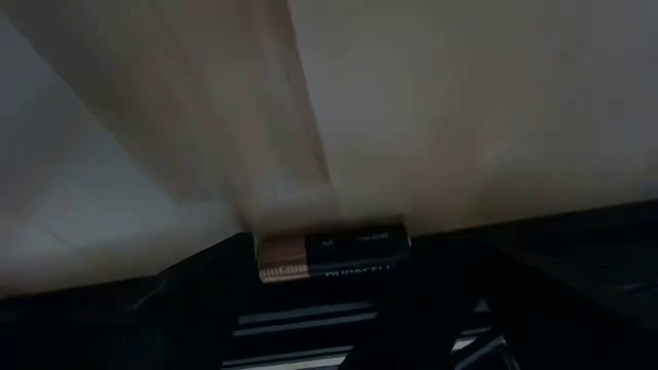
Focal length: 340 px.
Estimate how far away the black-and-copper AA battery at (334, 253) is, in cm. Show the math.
True size ≈ 4.7 cm
Endpoints: (258, 263), (410, 245)
Size in pixels = √((410 − 258)² + (263 − 245)²) = 153 px
Depth = focal length × true size / size in pixels = 340 × 4.7 / 153 = 10.4 cm
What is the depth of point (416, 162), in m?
0.09
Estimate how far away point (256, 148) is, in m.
0.08
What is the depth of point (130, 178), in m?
0.09
